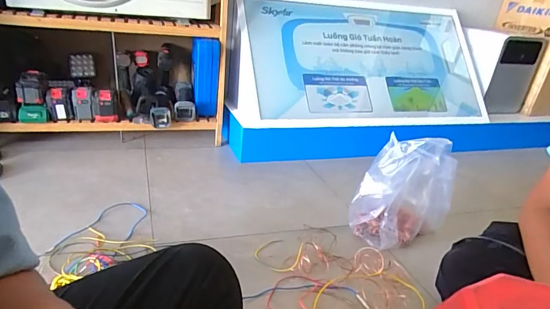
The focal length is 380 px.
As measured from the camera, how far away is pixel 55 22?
1.21 metres

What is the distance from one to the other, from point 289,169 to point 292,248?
429 mm

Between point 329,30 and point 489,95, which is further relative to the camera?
point 489,95

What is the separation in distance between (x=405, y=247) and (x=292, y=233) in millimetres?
308

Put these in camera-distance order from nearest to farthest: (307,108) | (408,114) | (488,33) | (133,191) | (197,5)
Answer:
(133,191) < (197,5) < (307,108) < (408,114) < (488,33)

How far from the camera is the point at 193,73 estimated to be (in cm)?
152.2

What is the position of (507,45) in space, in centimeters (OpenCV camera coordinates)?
(107.4, -50.4, 180.8)

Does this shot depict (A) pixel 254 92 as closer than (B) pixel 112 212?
No

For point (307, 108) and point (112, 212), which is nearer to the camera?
point (112, 212)

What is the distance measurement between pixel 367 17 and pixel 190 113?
92.0 cm

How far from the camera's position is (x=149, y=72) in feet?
4.88

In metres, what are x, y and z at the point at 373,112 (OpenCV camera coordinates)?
(0.412, -0.177, 1.609)

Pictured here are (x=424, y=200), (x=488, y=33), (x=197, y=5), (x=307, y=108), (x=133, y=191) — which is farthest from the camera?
(x=488, y=33)

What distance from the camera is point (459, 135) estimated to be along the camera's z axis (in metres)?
1.77

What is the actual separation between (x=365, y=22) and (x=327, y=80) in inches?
14.48

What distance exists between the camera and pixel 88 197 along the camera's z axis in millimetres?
1113

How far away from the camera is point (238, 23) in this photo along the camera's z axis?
1492 millimetres

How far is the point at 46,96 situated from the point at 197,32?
561 millimetres

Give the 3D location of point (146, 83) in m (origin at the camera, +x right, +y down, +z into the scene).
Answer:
(-0.509, -0.280, 1.490)

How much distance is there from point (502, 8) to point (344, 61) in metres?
1.10

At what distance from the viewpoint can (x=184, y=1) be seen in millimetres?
1326

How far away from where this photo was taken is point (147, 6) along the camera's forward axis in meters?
1.29

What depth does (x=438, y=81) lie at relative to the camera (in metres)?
1.78
